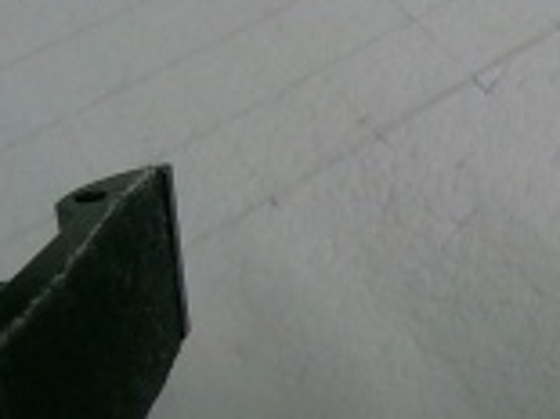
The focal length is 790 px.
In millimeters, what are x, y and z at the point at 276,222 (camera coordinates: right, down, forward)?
(0, 2, 142)

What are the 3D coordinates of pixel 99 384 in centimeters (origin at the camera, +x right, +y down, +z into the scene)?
(-1.7, 1.7, 8.2)

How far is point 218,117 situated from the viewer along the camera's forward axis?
15.6cm

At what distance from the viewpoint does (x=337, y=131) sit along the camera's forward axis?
150mm

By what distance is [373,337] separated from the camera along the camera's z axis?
0.128 metres

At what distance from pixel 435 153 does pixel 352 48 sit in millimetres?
31

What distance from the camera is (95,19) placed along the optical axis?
0.173 metres

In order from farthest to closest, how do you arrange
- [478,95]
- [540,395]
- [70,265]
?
[478,95] → [540,395] → [70,265]

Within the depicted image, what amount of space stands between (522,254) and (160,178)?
6.6 centimetres

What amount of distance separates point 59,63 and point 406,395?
0.098 m

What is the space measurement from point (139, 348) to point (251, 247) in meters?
0.050

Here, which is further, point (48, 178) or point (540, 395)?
point (48, 178)

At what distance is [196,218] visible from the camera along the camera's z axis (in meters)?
0.144

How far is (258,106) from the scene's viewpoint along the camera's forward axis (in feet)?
0.512

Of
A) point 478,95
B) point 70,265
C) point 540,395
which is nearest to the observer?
point 70,265

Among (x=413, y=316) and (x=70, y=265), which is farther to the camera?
(x=413, y=316)

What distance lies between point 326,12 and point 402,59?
0.021 metres

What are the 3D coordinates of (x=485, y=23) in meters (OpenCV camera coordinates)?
(0.044, -0.039, 0.161)

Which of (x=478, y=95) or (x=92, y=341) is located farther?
(x=478, y=95)

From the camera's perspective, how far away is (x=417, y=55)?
158 millimetres

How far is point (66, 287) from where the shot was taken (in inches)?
3.01

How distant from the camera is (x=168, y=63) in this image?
0.165 metres
